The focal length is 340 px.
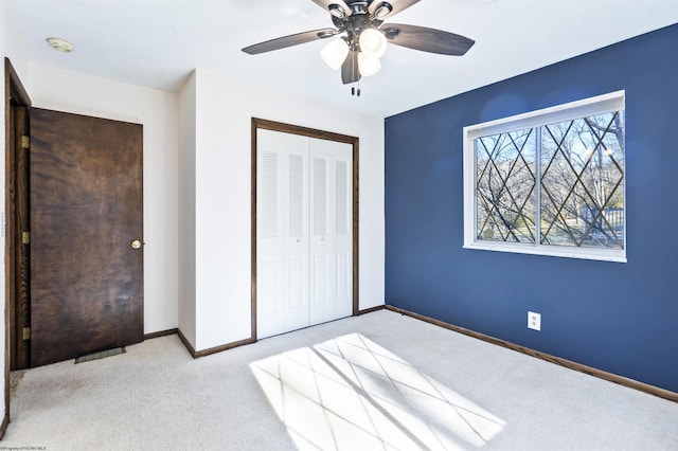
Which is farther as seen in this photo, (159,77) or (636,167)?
(159,77)

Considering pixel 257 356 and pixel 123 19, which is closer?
pixel 123 19

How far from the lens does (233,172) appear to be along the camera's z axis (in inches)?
117

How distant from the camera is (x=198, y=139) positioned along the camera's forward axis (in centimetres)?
278

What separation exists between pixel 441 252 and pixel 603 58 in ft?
6.68

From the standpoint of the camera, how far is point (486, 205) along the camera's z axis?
3.29 meters

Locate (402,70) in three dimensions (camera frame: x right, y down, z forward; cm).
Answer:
(52, -127, 276)

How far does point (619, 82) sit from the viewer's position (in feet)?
7.76

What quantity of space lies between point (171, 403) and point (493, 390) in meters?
2.10

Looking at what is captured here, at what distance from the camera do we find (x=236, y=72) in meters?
2.82

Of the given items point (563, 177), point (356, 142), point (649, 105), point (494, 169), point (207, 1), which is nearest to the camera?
point (207, 1)

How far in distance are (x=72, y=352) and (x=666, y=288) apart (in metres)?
4.39

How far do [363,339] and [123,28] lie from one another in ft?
9.91

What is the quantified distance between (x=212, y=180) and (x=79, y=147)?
108 centimetres

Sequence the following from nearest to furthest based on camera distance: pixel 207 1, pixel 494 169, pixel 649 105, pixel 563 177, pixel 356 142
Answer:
pixel 207 1 → pixel 649 105 → pixel 563 177 → pixel 494 169 → pixel 356 142

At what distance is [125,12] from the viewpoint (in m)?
2.00

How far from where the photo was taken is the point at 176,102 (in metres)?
3.29

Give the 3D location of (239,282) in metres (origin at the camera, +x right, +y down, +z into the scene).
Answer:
(-0.89, 0.51, 3.01)

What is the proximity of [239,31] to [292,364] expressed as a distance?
2413 millimetres

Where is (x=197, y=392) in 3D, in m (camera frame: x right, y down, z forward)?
(-0.94, 1.11, 2.23)

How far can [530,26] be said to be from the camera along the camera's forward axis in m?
2.16

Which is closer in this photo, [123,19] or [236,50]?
[123,19]

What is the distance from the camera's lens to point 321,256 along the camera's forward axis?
3.59m
